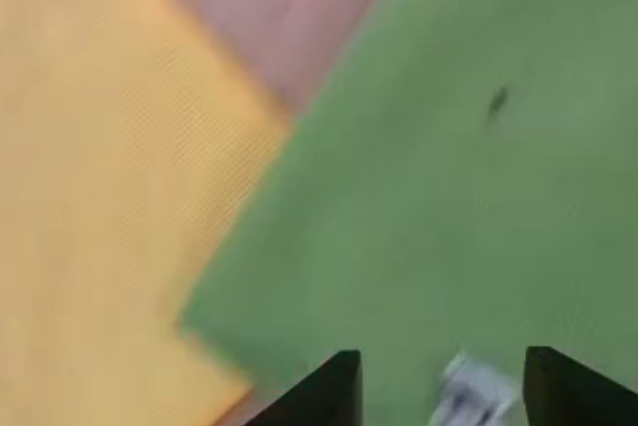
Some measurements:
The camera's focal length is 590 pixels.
[request] If the camera were level and pointing due south, would the soft yellow microfiber towel at (40,131) be toward the west or east?
[reply] East.
[request] To protect a centred gripper from the soft yellow microfiber towel at (40,131), on which side should a bumper pad go, right or left?
[reply] Left.
[request] Would turning the camera left swing it toward or away from the green towel at (502,209)?
[reply] Away from.
